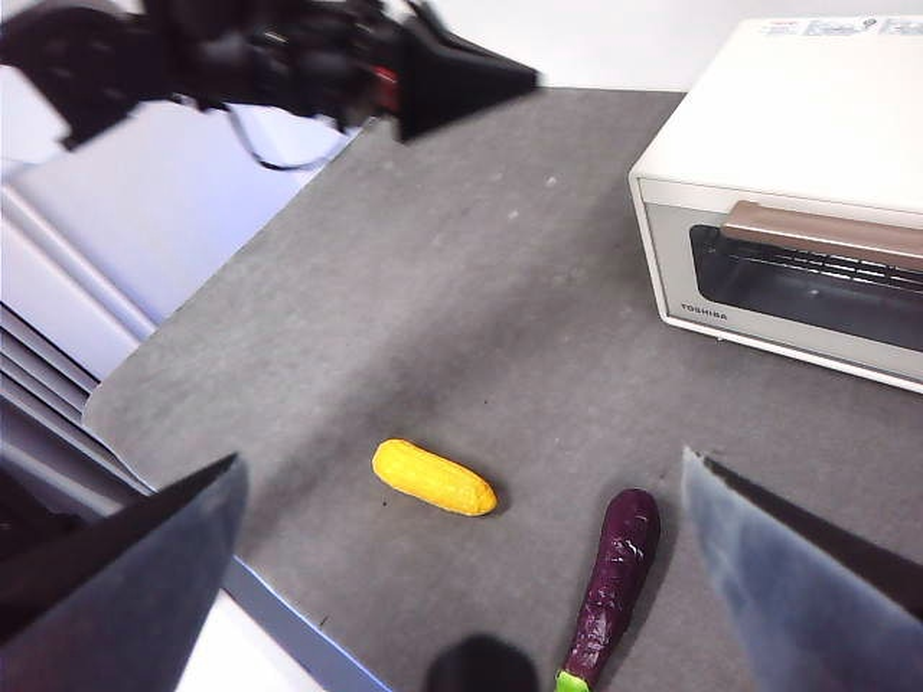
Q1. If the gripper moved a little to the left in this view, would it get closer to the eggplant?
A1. no

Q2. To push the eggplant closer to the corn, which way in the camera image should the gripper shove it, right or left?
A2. left

